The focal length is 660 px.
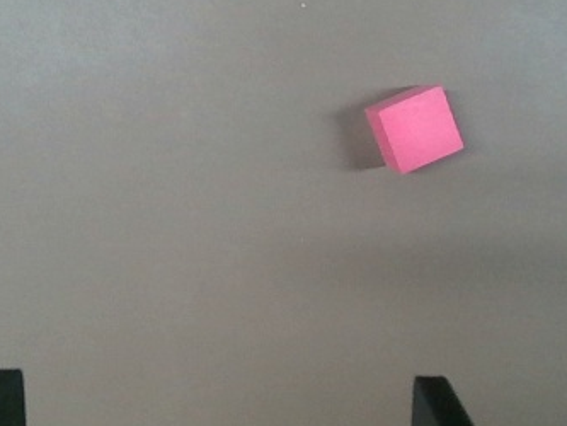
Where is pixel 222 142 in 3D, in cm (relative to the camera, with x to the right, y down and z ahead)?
(-5.8, -6.7, 62.0)

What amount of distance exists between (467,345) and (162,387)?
0.306m

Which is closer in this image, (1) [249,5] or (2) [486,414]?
(1) [249,5]

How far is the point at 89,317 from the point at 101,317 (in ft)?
0.038

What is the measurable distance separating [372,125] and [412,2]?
0.124 m

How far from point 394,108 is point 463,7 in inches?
5.28

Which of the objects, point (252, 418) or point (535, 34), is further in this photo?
point (252, 418)

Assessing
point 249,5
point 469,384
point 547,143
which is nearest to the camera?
point 249,5

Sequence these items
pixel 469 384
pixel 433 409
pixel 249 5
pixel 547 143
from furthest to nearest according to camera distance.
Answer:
pixel 469 384
pixel 547 143
pixel 249 5
pixel 433 409

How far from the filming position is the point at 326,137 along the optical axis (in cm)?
62.6

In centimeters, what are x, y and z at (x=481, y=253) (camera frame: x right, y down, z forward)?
(19.3, 3.8, 65.8)

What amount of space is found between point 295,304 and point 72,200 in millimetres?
237

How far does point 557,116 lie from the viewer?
0.636 metres

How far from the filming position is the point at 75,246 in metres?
0.631

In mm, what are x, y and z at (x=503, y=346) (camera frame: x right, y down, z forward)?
(219, 132, 678)

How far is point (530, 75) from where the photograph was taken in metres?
0.627

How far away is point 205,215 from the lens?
633 mm

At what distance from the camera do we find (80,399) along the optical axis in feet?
2.172

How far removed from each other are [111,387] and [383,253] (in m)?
0.300

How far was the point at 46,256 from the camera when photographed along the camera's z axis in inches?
24.85

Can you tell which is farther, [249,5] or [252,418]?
[252,418]

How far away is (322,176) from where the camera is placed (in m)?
0.633

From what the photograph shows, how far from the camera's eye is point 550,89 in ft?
2.069
